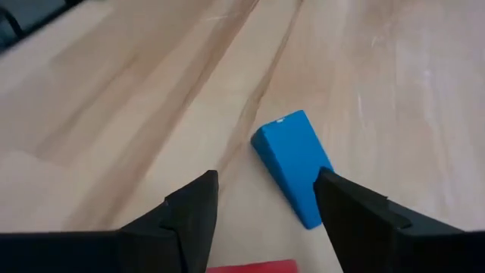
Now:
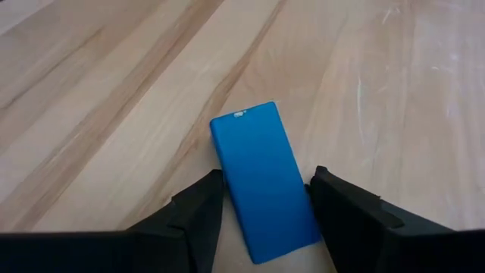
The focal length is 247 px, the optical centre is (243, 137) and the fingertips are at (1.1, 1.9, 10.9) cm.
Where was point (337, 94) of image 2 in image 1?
[343, 105]
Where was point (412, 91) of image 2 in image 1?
[399, 102]
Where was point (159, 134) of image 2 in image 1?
[208, 140]
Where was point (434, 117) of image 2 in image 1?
[417, 122]
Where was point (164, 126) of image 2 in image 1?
[211, 133]
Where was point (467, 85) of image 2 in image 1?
[439, 95]
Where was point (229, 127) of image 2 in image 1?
[275, 131]
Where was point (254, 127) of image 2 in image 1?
[292, 131]
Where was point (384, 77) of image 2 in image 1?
[377, 90]
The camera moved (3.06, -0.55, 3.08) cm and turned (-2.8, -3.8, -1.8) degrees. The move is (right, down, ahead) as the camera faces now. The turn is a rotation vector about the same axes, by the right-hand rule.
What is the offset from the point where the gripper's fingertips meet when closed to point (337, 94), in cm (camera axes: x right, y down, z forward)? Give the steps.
In image 1: (343, 105)
Lens distortion: small
Without the rotation = (343, 105) rotated by (2.8, 3.8, 1.8) degrees = (365, 95)
Disparity in x = 365 - 337 = 28 px
Pixels from centre = 365 - 243 = 122 px
Depth = (focal length * move right - pixels from centre * move ahead) / disparity = (247 * 3.06 - 122 * 3.08) / 28 = (755.82 - 375.76) / 28 = 380.06 / 28 = 13.6 cm
Right of the camera = (x - centre x) * depth / focal length = (337 - 243) * 13.6 / 247 = 5.2 cm
Down from the camera = (y - centre y) * depth / focal length = (94 - 137) * 13.6 / 247 = -2.4 cm
From the fingertips = (right, down, depth) - fingertips = (5.2, -2.4, 13.6) - (1.1, 1.9, 10.9) = (4.1, -4.3, 2.7) cm
If I closed now, would that point be between the fingertips? no
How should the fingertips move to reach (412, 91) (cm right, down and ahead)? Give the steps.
In image 1: (399, 102)
Lens distortion: small
Without the rotation = (399, 102) rotated by (2.8, 3.8, 1.8) degrees = (426, 93)
Disparity in x = 426 - 412 = 14 px
Pixels from centre = 426 - 243 = 183 px
Depth = (focal length * move right - pixels from centre * move ahead) / disparity = (247 * 3.06 - 183 * 3.08) / 14 = (755.82 - 563.64) / 14 = 192.18 / 14 = 13.7 cm
Right of the camera = (x - centre x) * depth / focal length = (412 - 243) * 13.7 / 247 = 9.4 cm
Down from the camera = (y - centre y) * depth / focal length = (91 - 137) * 13.7 / 247 = -2.6 cm
From the fingertips = (right, down, depth) - fingertips = (9.4, -2.6, 13.7) - (1.1, 1.9, 10.9) = (8.3, -4.5, 2.8) cm
If I closed now, would that point be between the fingertips? no
